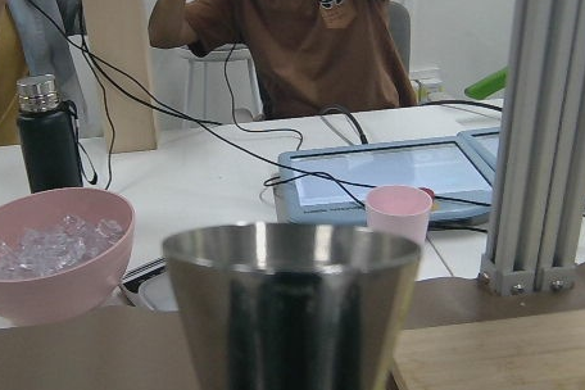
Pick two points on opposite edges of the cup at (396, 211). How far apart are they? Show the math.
Physical span ≈ 7.3 cm
Edges: (366, 206), (428, 217)
Span in the image = √((428 - 366)² + (217 - 206)²) = 63 px
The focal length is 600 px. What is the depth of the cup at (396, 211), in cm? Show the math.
Depth = focal length · physical span / span in the image = 600 · 7.3 / 63 = 69.5 cm
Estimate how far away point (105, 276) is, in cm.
62.4
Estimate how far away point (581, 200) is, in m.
0.458
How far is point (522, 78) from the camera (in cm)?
42.5
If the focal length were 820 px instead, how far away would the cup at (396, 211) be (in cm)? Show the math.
Depth = focal length · physical span / span in the image = 820 · 7.3 / 63 = 95.0 cm
